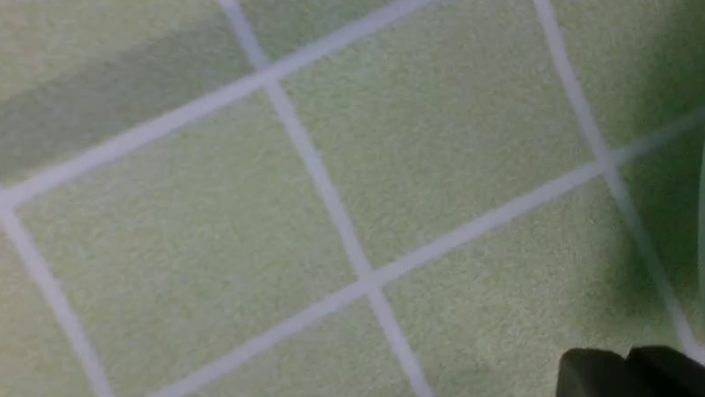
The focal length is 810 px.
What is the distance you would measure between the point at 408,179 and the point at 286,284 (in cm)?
2.6

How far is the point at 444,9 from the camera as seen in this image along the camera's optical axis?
0.423 ft

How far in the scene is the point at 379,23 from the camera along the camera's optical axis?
0.417 ft

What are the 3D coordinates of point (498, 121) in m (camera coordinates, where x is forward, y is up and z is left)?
(0.132, 0.012, -0.023)

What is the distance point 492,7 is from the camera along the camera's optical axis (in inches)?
5.13

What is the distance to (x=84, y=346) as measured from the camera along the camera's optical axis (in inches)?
4.79

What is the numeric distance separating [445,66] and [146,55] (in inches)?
1.83

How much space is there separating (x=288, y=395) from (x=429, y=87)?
2.13 inches

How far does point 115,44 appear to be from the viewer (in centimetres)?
11.9

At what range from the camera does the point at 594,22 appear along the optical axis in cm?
13.4

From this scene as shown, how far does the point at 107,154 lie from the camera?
120 millimetres

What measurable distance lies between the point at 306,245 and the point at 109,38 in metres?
0.043

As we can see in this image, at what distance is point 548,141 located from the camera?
0.134 metres

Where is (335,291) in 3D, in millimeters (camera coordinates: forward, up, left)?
(128, -15, 3)

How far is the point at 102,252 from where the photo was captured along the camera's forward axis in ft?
0.398

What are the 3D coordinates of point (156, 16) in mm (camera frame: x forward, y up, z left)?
(120, 27, 29)

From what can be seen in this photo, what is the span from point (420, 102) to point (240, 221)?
0.112 feet

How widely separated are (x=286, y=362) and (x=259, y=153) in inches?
1.32
